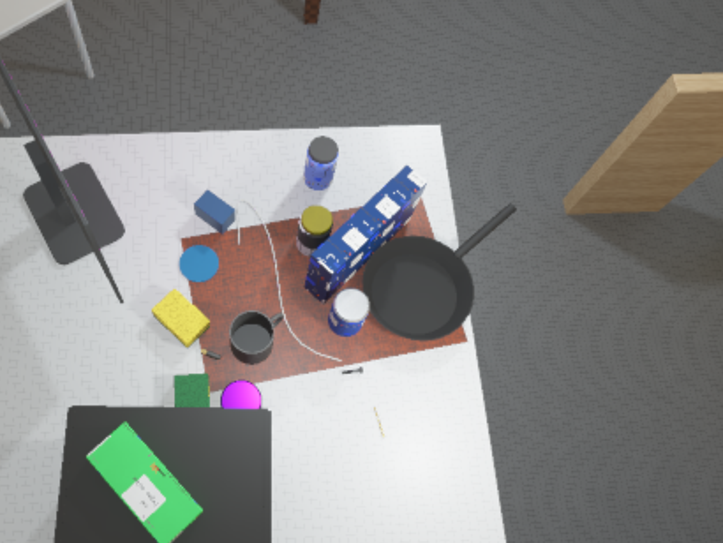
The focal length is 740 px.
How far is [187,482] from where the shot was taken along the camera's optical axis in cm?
111.6

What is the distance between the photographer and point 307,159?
161.8 cm

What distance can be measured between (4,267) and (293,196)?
26.26 inches

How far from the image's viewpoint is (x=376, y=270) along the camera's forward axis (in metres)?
1.653

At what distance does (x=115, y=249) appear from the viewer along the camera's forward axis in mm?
1588

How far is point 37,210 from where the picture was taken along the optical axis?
5.196 ft

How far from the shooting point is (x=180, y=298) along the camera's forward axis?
153.0 centimetres

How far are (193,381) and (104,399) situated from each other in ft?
0.619

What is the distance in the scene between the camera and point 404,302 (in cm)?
163.9

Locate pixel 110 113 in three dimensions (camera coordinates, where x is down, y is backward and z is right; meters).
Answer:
(-0.612, -2.752, -0.967)

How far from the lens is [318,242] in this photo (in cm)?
157.4

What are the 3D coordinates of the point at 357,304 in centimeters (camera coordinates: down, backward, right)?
(6.6, -150.8, -1.1)

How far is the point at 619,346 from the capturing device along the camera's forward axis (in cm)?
270.0

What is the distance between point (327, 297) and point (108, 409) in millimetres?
578

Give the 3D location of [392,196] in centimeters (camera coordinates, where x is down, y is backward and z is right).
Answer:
(-15.2, -152.4, 6.0)

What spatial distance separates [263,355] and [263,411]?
33.4 cm

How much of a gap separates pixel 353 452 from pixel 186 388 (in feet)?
1.188
